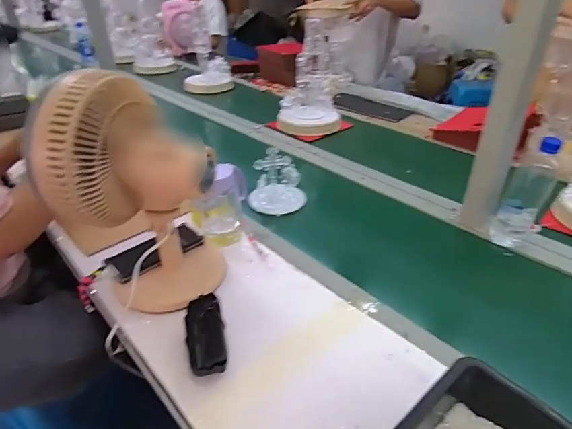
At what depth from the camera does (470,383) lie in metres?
0.44

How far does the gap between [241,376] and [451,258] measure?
553 mm

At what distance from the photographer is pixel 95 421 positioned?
1.02 m

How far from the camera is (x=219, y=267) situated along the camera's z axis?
0.69 m

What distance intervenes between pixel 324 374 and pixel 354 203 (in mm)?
492

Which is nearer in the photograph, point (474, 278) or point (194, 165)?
point (194, 165)

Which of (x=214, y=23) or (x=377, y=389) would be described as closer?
(x=377, y=389)

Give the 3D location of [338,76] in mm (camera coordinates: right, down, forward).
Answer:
(230, -607, 1702)

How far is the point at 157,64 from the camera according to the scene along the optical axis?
6.944 ft

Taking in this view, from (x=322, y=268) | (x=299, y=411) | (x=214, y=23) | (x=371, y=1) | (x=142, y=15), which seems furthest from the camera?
(x=214, y=23)

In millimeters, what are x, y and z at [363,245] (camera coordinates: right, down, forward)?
(185, 74, 929)

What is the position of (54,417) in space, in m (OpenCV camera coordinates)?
(-0.578, 0.506, 0.962)

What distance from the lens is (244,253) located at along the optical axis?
74.0 centimetres

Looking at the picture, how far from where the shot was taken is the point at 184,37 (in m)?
2.34

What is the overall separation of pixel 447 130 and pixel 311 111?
1.470 ft

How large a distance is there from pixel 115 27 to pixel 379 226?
82.00 inches

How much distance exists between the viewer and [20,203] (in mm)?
688

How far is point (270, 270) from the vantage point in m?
0.70

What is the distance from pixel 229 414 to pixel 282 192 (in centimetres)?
52.8

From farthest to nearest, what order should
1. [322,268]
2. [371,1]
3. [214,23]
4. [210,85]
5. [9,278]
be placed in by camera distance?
[214,23] → [210,85] → [371,1] → [9,278] → [322,268]

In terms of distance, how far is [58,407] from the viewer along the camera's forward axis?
967 mm

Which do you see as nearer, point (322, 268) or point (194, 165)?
point (194, 165)

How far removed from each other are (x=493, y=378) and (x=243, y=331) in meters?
0.33
